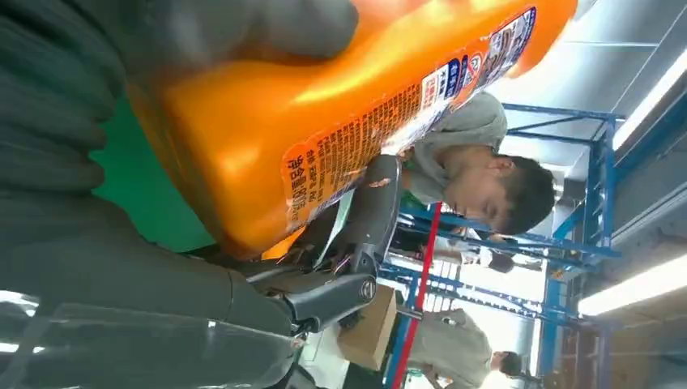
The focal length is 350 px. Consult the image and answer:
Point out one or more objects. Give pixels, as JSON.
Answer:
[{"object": "bottle", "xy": [324, 105]}]

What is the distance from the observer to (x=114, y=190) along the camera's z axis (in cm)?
27.6
